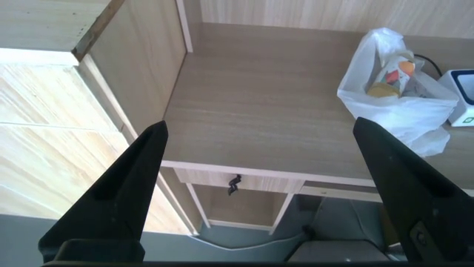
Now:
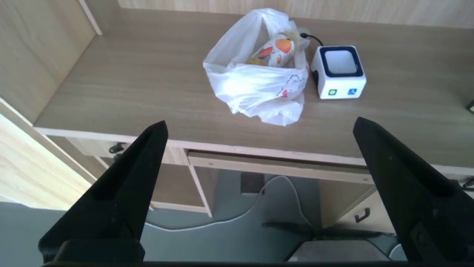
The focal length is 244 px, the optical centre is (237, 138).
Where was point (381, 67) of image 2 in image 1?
out of view
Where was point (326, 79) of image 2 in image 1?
[468, 107]
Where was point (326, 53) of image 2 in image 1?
[459, 77]
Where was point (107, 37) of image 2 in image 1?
[199, 54]
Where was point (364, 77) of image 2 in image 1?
out of view
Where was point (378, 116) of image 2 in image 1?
out of view
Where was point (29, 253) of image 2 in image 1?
out of view
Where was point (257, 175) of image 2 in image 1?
hidden
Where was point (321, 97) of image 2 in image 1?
[453, 125]
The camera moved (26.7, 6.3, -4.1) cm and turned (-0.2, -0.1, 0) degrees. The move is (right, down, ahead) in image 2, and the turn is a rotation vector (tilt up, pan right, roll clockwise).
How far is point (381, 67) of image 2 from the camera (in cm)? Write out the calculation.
Match in image 1: out of view, so can't triangulate
Depth: about 62.6 cm
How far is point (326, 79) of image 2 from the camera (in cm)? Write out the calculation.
Match in image 1: (468, 107)
Lens distortion: small
With the camera's turn undone = (468, 107) rotated by (0.2, 0.1, 0) degrees = (469, 106)
Parallax in x = 469 - 326 = 143 px
Pixels from centre = 469 - 237 = 232 px
Depth = (focal length * move right - pixels from centre * move ahead) / parallax = (244 * 26.7 - 232 * (-4.1)) / 143 = (6514.8 - (-951.2)) / 143 = 7466 / 143 = 52.2 cm
